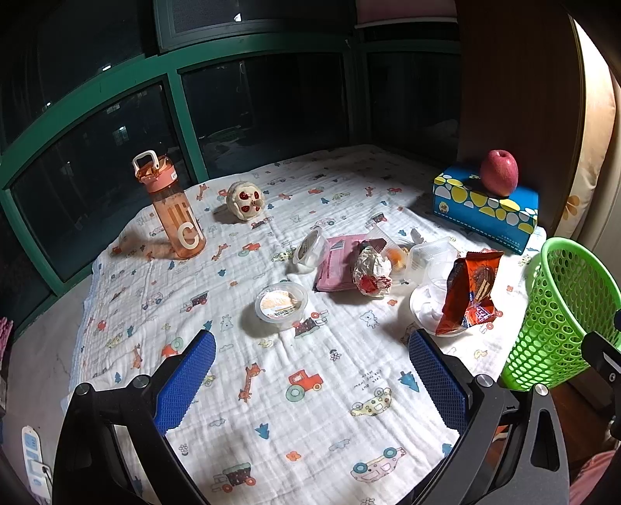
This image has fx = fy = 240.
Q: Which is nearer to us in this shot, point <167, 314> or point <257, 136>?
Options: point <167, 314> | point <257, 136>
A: point <167, 314>
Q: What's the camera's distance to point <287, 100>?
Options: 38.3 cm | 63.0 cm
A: 63.0 cm
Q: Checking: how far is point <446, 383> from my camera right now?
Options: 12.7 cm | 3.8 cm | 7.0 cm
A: 7.0 cm
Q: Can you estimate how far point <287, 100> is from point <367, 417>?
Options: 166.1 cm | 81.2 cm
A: 81.2 cm
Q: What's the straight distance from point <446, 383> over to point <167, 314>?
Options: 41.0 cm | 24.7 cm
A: 41.0 cm
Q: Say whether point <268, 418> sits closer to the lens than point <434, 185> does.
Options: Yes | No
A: Yes
